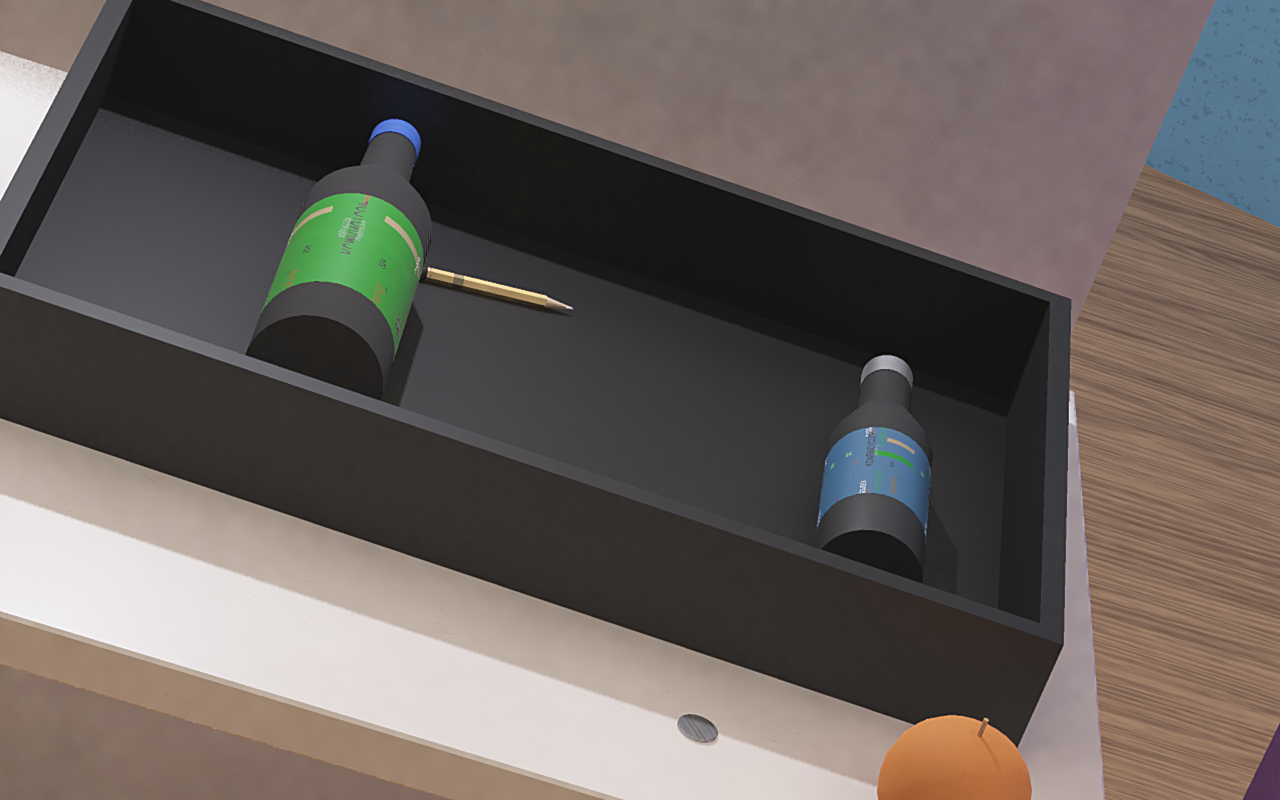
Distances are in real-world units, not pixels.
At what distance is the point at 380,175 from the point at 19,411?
29.4 centimetres

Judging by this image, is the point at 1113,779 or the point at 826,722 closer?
the point at 826,722

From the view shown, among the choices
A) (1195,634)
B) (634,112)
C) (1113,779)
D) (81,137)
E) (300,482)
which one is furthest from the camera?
(1195,634)

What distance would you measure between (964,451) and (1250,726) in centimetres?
117.8

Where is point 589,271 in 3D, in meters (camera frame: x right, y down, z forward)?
(-0.030, -0.077, 2.582)

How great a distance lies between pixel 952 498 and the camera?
2489mm

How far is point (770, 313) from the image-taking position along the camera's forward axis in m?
2.602

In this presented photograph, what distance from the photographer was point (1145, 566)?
3.825 meters

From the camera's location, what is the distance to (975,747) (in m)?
2.138

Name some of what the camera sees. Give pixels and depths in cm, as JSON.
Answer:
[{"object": "bottle", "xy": [878, 477], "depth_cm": 235.7}, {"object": "pencil", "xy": [490, 289], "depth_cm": 251.2}]

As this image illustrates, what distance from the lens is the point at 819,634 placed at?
2253 mm

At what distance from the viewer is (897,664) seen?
7.406 feet

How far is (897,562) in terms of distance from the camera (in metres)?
2.314

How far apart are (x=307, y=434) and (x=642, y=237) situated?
41.6 cm

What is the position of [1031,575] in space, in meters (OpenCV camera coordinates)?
(0.211, 0.095, 2.327)

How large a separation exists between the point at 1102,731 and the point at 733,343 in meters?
1.096

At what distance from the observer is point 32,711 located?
2.962 meters

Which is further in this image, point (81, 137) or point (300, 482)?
point (81, 137)
